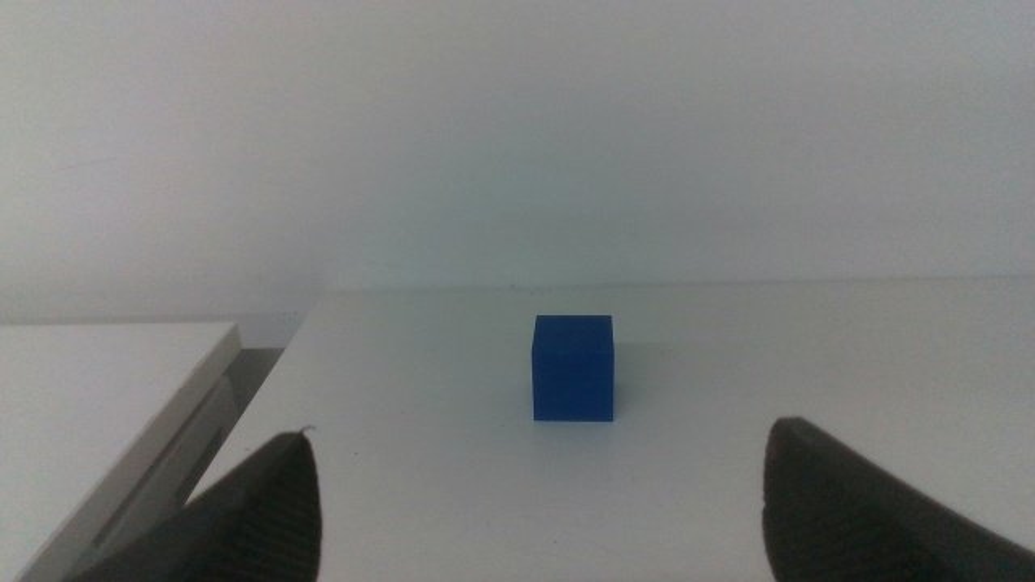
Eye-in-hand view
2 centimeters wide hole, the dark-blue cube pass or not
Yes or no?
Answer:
no
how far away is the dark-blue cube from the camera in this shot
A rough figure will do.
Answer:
44 centimeters
